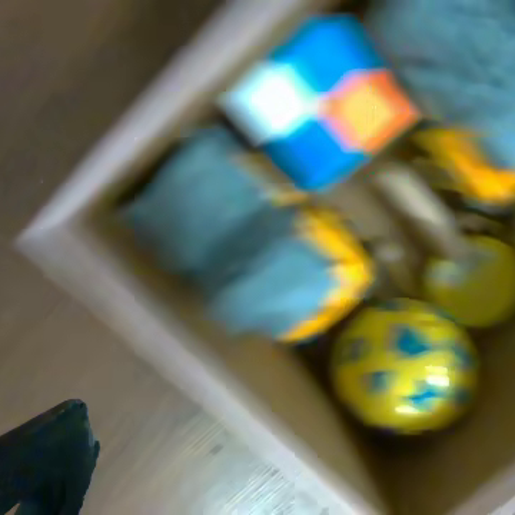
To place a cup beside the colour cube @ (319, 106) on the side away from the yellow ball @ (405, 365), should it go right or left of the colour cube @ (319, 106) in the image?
left

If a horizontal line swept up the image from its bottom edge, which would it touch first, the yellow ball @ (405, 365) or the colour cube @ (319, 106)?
the yellow ball

